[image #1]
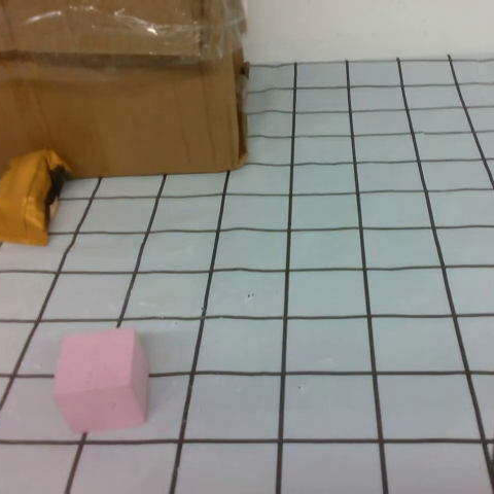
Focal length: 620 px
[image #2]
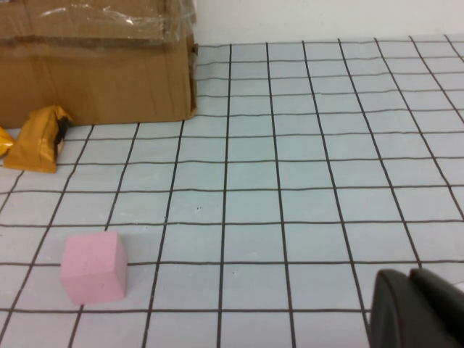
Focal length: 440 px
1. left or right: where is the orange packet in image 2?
left
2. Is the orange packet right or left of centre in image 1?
left
